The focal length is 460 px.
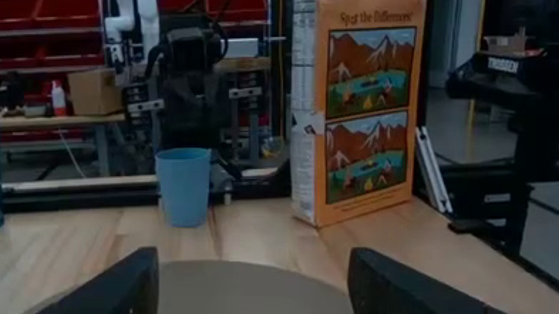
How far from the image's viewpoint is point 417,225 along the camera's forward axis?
2.162 ft

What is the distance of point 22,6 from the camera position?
3.850 meters

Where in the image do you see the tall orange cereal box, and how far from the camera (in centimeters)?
(359, 107), 64.8 centimeters

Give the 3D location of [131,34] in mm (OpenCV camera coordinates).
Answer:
(-825, -679, 2526)

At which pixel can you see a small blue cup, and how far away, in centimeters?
(185, 185), 62.9 centimeters

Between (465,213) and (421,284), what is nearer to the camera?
(421,284)

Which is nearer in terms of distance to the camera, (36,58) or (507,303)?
(507,303)

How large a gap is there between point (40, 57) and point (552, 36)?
4044 millimetres

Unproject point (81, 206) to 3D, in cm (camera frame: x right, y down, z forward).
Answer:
(-32.5, 8.1, 72.0)

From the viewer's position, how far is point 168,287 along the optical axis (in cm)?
47.8

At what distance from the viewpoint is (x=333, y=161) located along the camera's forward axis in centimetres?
63.4

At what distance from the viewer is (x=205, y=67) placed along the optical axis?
0.594 m

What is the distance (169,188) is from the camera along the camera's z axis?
632 mm

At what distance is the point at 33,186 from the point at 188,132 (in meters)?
0.342

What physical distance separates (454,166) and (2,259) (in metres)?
0.751

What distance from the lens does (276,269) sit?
1.721 feet

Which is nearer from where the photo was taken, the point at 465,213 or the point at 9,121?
the point at 465,213

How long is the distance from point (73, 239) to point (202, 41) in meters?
0.321

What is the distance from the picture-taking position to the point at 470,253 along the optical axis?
1.888ft
